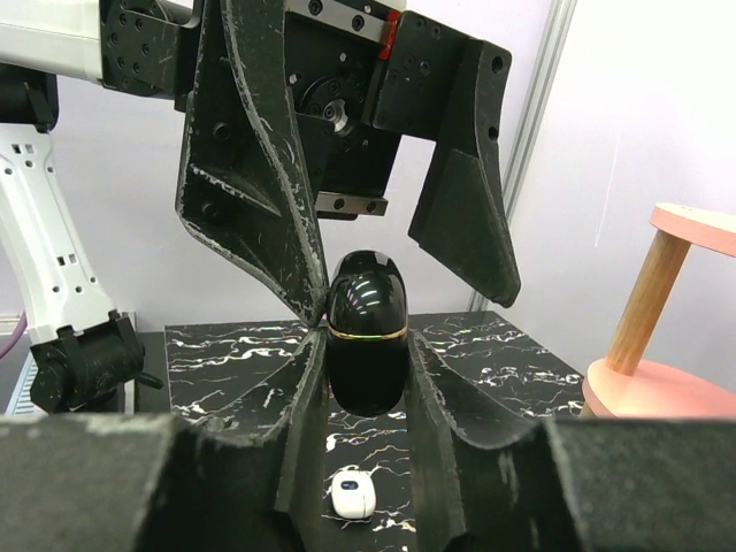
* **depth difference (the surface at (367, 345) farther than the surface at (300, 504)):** 4cm
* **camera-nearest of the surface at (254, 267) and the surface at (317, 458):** The surface at (317, 458)
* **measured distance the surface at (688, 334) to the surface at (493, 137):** 64cm
